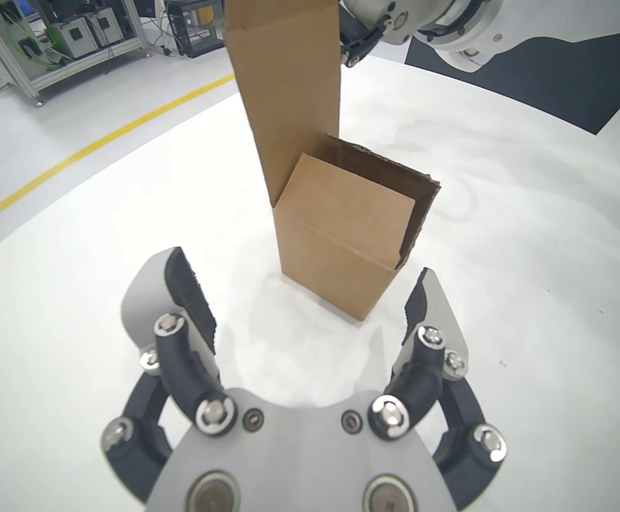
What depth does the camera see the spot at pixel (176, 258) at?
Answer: approximately 0.09 m
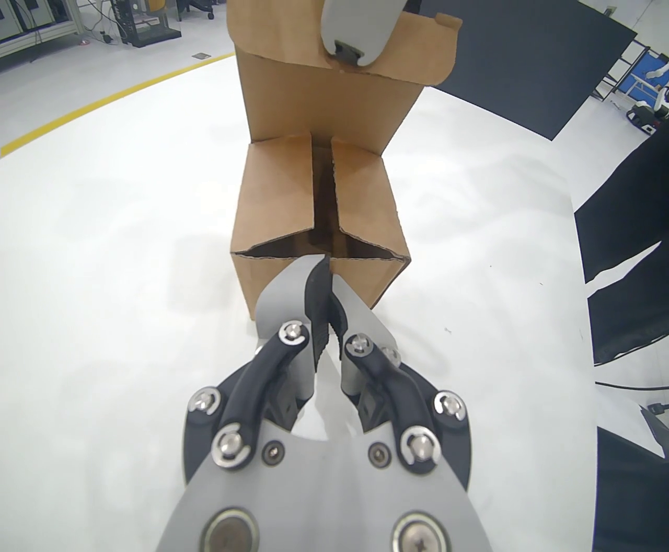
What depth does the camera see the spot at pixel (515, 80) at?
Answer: approximately 0.77 m
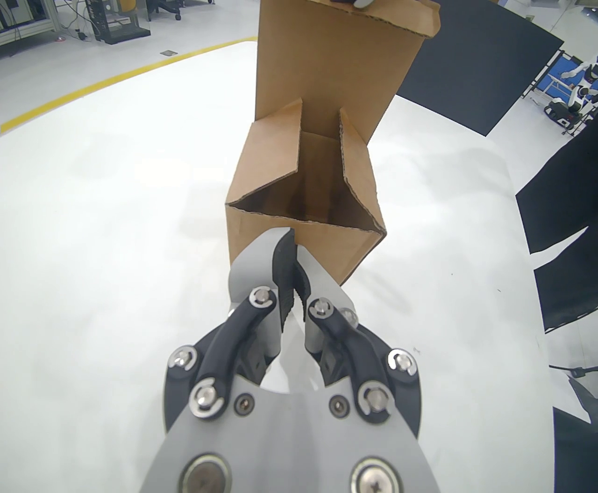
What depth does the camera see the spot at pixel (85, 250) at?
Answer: approximately 0.17 m
